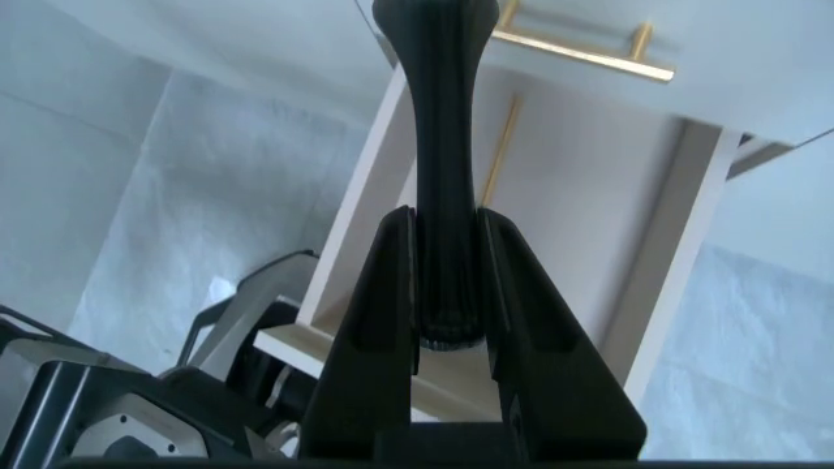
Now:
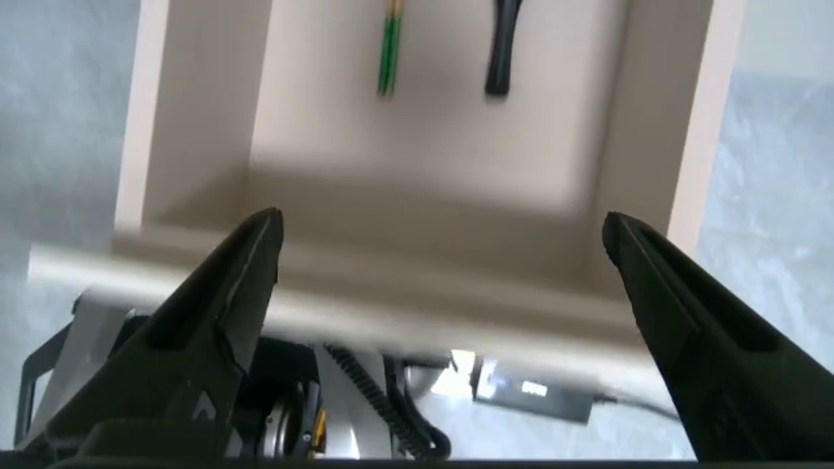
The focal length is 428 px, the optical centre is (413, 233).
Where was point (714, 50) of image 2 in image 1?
[665, 308]
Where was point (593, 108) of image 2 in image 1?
[607, 297]
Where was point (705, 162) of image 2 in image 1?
[647, 377]
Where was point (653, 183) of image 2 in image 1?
[619, 376]
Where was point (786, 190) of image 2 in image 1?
[820, 372]
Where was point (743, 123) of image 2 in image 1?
[781, 302]
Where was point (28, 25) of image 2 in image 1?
[229, 112]
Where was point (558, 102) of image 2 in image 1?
[582, 287]
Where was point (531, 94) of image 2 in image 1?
[563, 277]
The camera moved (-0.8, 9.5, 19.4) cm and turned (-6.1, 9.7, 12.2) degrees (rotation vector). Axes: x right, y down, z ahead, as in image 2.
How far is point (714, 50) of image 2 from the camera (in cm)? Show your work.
Match in image 1: (665, 308)
Lens distortion: small
Without the rotation = (665, 308) rotated by (6.1, -9.7, -12.2) degrees = (579, 215)
Parallax in y = 215 - 50 = 165 px
Pixels from centre = 215 - 233 = -18 px
Depth = (focal length * move down - pixels from centre * move ahead) / parallax = (428 * 9.5 - (-18) * 19.4) / 165 = (4066 - (-349.2)) / 165 = 4415.2 / 165 = 26.8 cm
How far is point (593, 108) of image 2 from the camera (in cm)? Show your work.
Match in image 1: (607, 297)
Lens distortion: small
Without the rotation = (607, 297) rotated by (6.1, -9.7, -12.2) degrees = (529, 217)
Parallax in y = 217 - 108 = 109 px
Pixels from centre = 217 - 233 = -16 px
Depth = (focal length * move down - pixels from centre * move ahead) / parallax = (428 * 9.5 - (-16) * 19.4) / 109 = (4066 - (-310.4)) / 109 = 4376.4 / 109 = 40.2 cm
